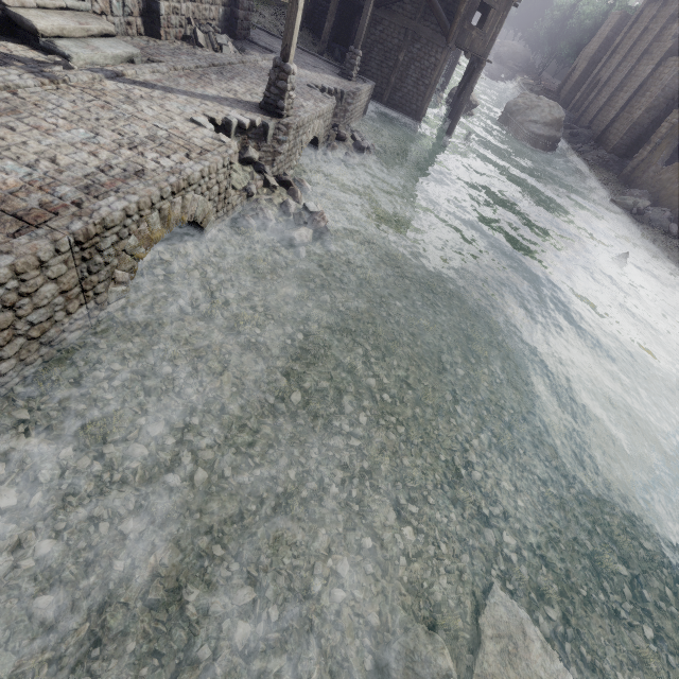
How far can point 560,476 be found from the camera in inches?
292

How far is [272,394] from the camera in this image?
5980 millimetres

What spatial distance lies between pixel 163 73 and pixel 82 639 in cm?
1209

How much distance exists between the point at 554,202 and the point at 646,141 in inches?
750

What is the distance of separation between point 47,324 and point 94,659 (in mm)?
3897

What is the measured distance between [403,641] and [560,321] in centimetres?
1164

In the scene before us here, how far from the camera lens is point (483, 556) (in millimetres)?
5637

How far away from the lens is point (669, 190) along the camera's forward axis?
998 inches

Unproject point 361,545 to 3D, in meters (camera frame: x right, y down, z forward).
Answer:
(0.32, 3.06, 5.03)

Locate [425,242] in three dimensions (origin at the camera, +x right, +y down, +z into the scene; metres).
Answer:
(3.18, -3.57, 12.50)

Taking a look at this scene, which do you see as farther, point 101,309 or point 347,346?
point 347,346

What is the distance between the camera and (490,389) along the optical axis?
8.48 metres

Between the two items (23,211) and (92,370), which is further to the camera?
(92,370)

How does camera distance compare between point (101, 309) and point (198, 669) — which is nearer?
point (198, 669)

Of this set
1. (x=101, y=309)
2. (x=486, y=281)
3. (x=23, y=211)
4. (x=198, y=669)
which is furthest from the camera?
(x=486, y=281)

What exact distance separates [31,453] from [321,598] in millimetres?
4086

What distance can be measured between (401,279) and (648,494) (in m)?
7.94

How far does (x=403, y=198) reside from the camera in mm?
14328

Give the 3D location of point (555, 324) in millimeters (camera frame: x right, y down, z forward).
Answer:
(7666, -546, 12055)

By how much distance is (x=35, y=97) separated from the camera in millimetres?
6355

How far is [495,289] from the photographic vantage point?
12.2m

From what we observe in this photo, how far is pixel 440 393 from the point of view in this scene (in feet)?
25.4

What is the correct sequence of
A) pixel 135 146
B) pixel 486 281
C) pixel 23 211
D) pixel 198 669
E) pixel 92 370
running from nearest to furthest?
pixel 198 669 → pixel 23 211 → pixel 92 370 → pixel 135 146 → pixel 486 281
